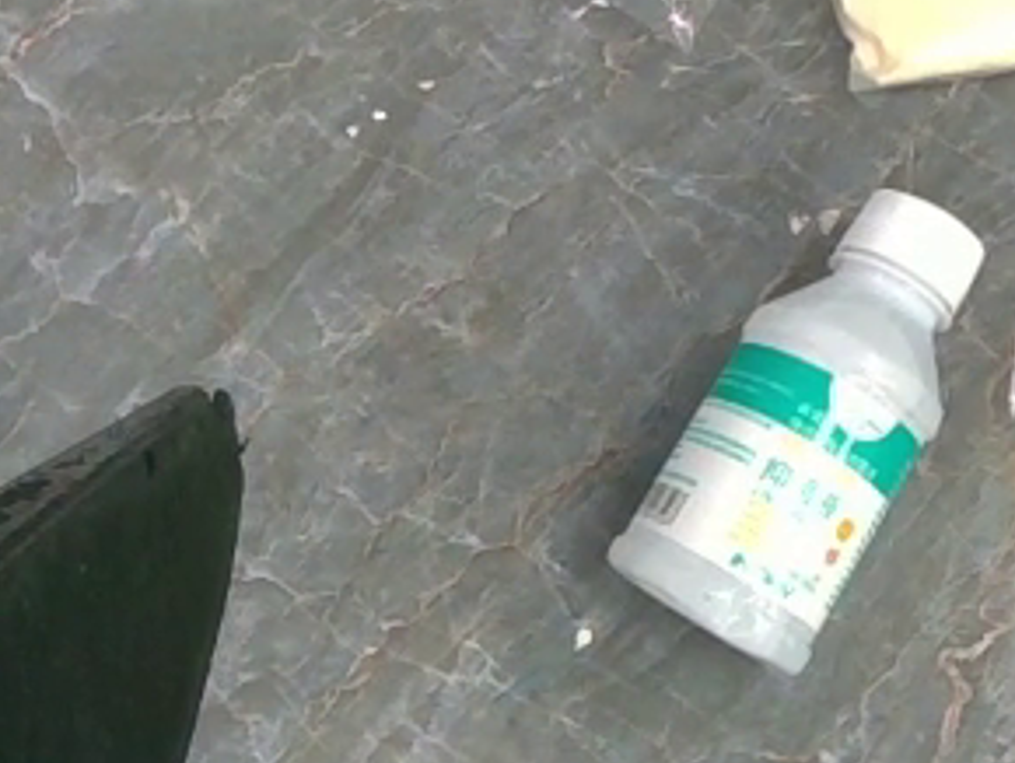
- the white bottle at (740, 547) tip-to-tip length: 0.10 m.
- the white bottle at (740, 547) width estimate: 0.04 m.
